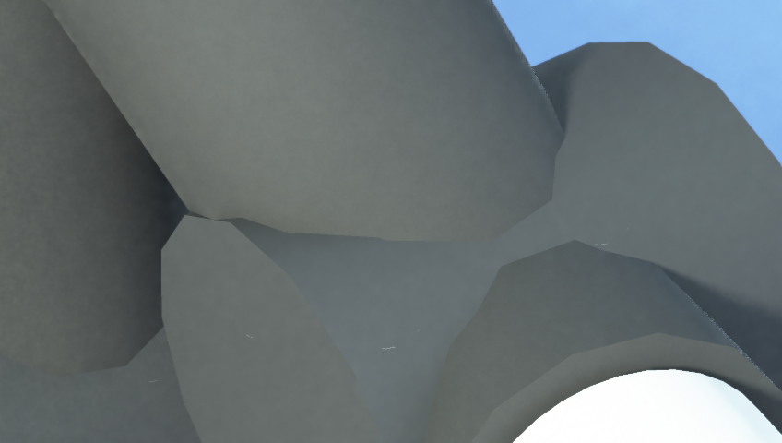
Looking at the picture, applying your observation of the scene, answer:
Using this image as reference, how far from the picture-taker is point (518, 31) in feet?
8.977

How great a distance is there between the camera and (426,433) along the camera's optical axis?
1.231 feet

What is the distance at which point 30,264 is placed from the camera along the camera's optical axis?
449mm

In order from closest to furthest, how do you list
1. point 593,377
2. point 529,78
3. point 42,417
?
point 593,377 < point 529,78 < point 42,417

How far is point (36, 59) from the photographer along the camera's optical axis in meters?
0.413

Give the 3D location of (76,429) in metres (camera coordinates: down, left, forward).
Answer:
(0.050, 0.076, 0.475)

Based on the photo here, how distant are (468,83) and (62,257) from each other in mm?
115

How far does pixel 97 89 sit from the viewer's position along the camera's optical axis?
425 millimetres

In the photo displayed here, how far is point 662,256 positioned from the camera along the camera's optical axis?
40.3cm

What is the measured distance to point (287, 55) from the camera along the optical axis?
37.4cm

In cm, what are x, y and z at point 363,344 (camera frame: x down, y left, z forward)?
(2.3, 0.5, 37.5)

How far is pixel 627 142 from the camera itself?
0.413m

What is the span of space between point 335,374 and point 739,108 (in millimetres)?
2238

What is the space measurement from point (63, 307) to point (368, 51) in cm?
12.2

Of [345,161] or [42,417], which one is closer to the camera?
[345,161]

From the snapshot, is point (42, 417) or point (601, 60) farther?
point (42, 417)

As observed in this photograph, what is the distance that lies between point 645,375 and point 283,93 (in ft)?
0.284

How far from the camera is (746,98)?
258.0cm

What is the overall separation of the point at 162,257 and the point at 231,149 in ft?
0.194

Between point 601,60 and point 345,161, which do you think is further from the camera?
point 601,60

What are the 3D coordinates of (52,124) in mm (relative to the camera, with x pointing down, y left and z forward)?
(-21, 73, 426)

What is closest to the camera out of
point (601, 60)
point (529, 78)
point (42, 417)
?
point (529, 78)

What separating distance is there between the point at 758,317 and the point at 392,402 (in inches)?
3.48
